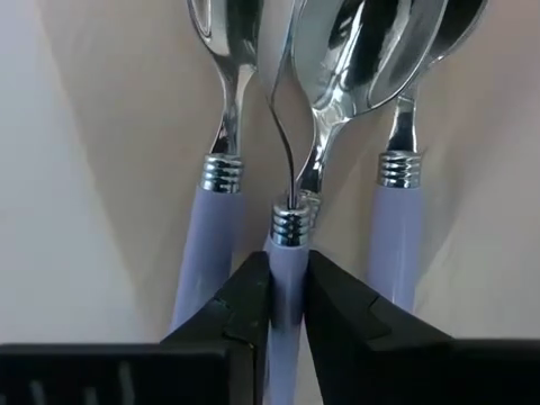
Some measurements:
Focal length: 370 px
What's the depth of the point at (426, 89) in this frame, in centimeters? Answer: 10.5 centimeters
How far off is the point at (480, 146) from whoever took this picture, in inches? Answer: 4.5 inches
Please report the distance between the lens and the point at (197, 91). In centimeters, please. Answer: 9.5 centimeters
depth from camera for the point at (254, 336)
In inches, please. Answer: 2.4 inches
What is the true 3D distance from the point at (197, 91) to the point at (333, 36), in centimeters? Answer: 3.6 centimeters
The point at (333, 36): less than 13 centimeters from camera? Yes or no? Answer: Yes
